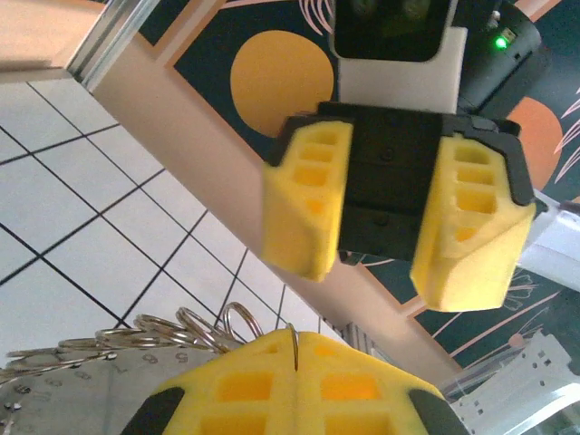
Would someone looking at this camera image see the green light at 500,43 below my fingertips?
No.
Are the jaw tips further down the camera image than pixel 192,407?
No.
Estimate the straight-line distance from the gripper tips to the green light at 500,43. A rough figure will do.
Approx. 19 centimetres.
